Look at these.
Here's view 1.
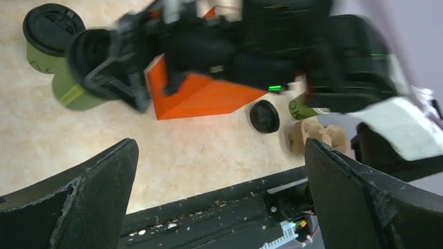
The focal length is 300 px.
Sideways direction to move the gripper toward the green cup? Left.
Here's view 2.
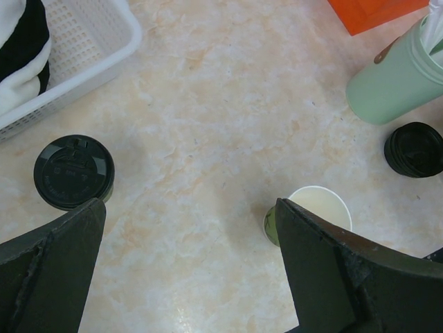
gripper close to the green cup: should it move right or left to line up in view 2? Right.
